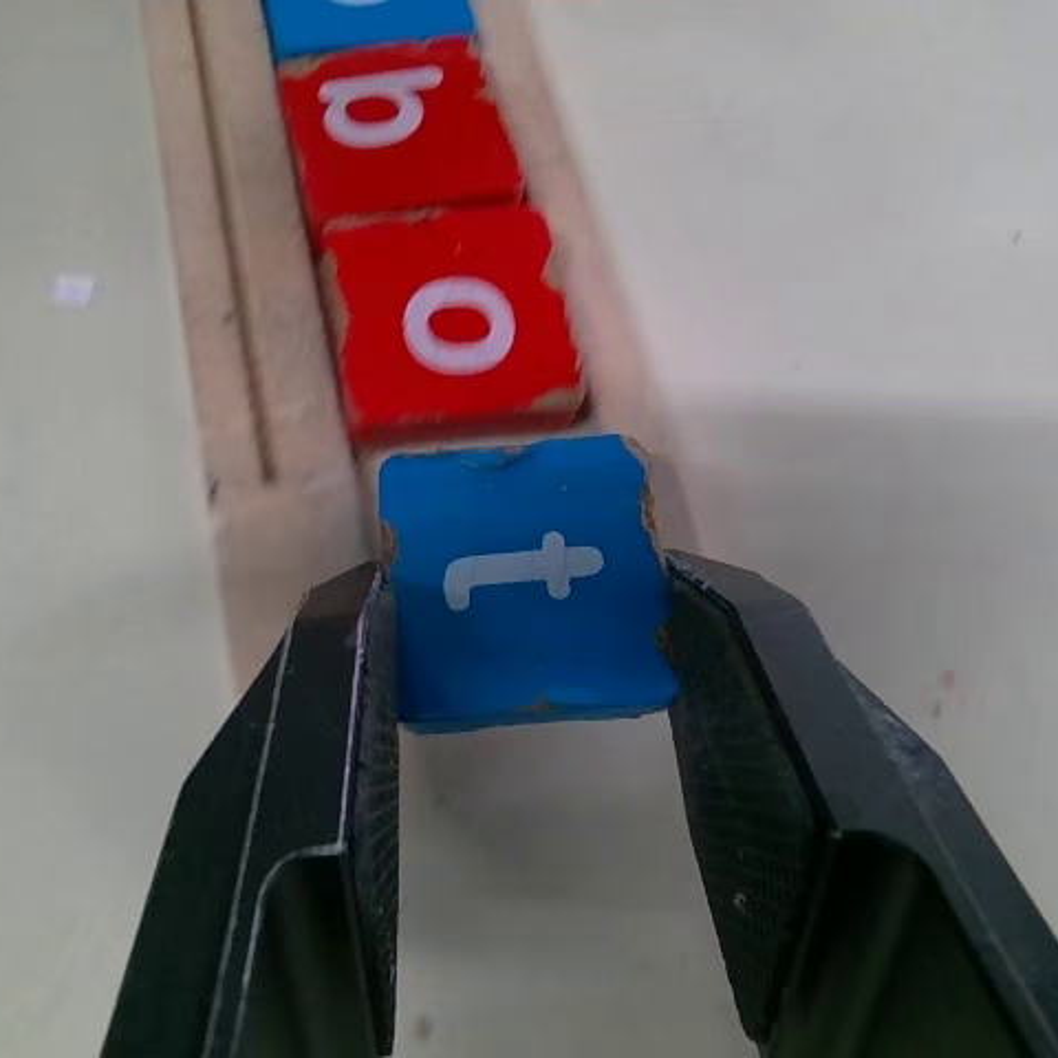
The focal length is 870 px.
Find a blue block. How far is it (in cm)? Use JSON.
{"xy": [527, 567], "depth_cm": 9.5}
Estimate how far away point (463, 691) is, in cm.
9.0
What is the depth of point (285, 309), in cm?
11.9
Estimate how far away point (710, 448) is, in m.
0.12
